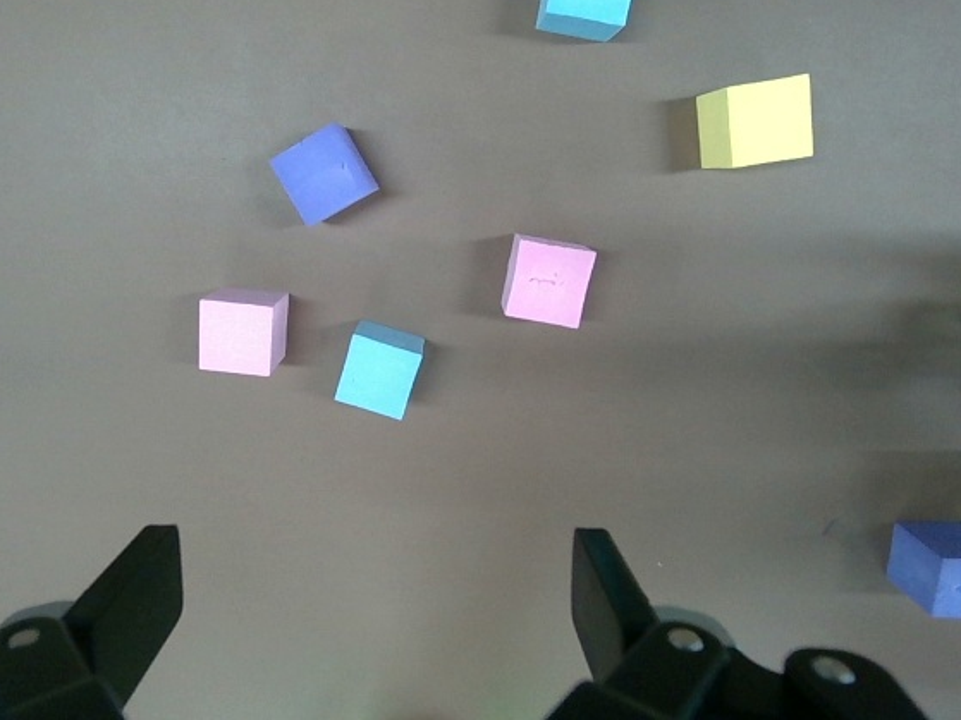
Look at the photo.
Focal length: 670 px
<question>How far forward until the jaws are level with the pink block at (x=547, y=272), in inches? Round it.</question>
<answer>About 15 in along the axis.</answer>
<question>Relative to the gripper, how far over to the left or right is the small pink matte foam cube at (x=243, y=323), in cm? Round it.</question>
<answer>Best guess: 13 cm left.</answer>
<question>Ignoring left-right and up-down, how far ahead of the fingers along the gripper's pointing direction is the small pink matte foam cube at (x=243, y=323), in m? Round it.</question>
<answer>The small pink matte foam cube at (x=243, y=323): 0.38 m.</answer>
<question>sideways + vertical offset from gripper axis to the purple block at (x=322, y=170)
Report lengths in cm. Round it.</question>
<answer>The alignment correction needed for the purple block at (x=322, y=170) in the tool frame is 6 cm left and 14 cm up.</answer>
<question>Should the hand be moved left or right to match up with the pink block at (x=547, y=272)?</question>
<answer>I'd say right.</answer>
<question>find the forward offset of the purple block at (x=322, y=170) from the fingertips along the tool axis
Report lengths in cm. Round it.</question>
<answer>37 cm along the approach axis.</answer>
